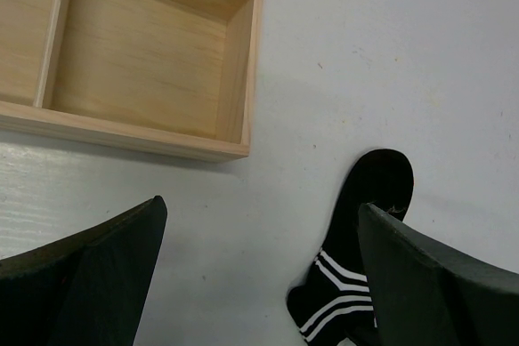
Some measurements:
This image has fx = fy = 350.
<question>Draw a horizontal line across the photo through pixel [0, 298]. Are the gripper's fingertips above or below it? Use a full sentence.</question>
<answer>The gripper's fingertips appear above pixel [0, 298] in the photo.</answer>
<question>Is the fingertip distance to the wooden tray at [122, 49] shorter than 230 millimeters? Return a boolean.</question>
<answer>True</answer>
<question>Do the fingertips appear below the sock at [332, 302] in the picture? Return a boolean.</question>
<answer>False.</answer>
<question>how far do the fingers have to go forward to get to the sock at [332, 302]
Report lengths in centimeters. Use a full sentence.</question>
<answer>Looking down the gripper's axis, the fingertips are behind the sock at [332, 302] by 2.0 centimeters.</answer>
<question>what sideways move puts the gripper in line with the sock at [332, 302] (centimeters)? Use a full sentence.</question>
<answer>The lateral move that lines the hand up with the sock at [332, 302] is 5.5 centimeters right.</answer>
